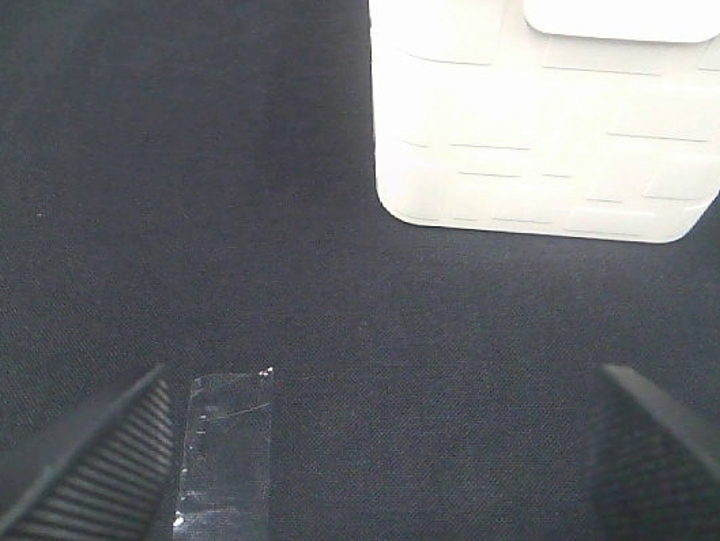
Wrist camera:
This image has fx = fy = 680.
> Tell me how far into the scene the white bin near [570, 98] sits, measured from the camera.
34cm
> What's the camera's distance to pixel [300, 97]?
52cm
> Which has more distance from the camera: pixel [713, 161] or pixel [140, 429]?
pixel [713, 161]
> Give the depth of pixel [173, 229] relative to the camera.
44cm
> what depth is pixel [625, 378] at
11cm
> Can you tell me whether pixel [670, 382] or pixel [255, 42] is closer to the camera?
pixel [670, 382]
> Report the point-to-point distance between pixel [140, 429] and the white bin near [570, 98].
30cm
